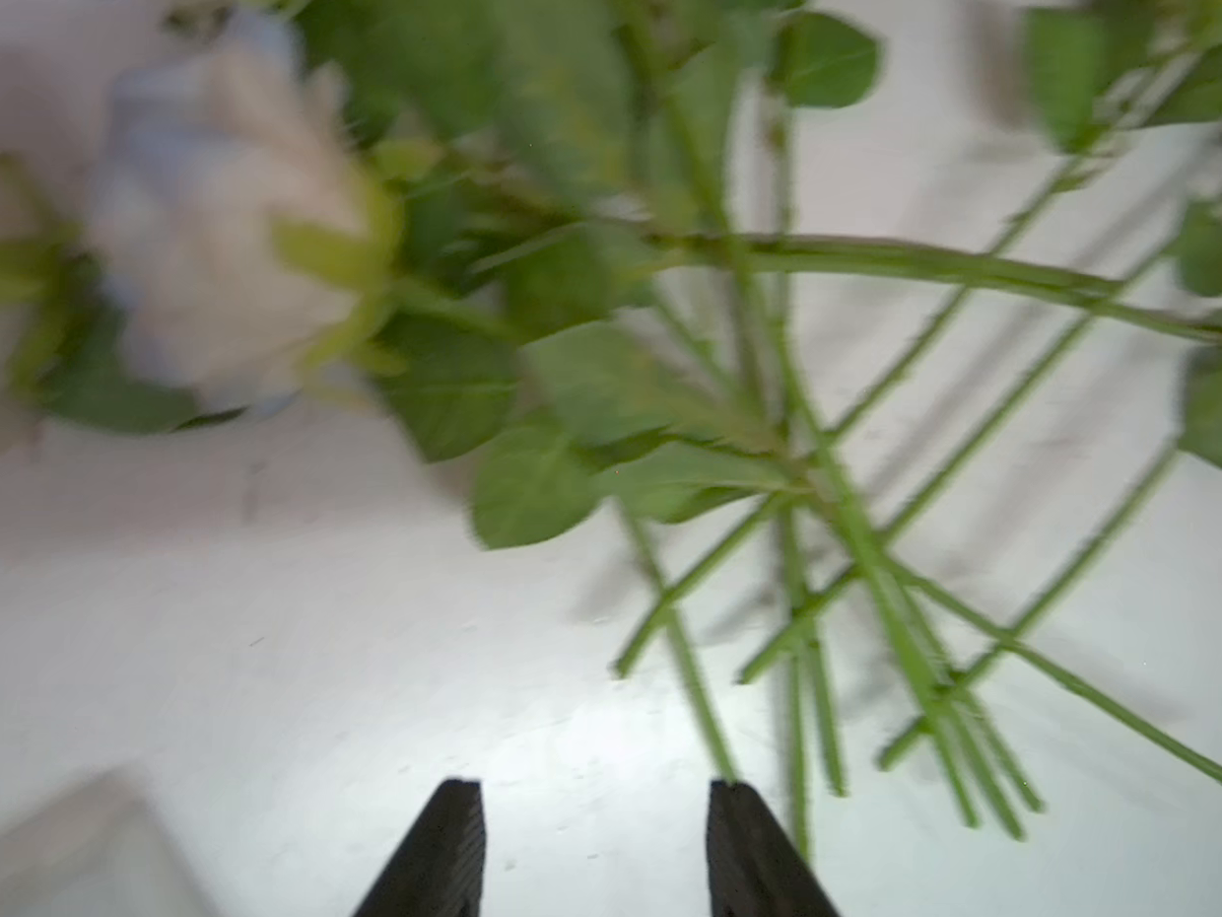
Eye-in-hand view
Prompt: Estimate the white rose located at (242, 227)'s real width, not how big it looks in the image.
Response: ~0.05 metres.

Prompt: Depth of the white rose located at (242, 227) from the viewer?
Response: ~0.13 metres.

